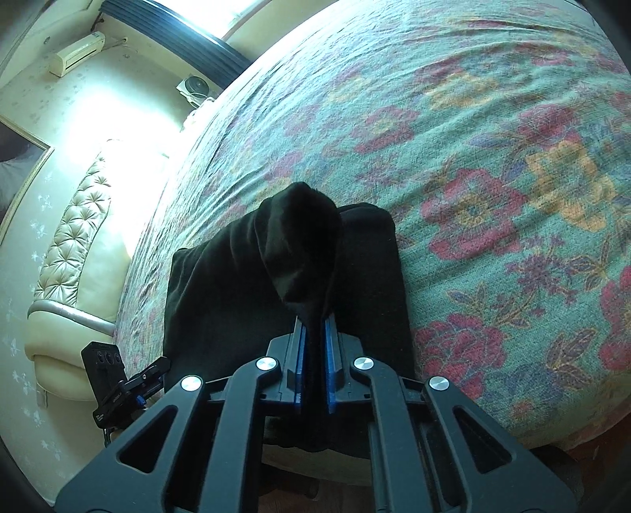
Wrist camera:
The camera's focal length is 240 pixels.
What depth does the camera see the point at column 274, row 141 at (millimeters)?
374 mm
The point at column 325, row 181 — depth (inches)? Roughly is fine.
10 in
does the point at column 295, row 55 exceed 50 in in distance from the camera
No
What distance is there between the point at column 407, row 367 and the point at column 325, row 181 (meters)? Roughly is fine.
0.20 m
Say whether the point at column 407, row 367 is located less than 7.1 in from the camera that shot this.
Yes
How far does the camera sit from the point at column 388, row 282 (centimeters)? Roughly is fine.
14 cm
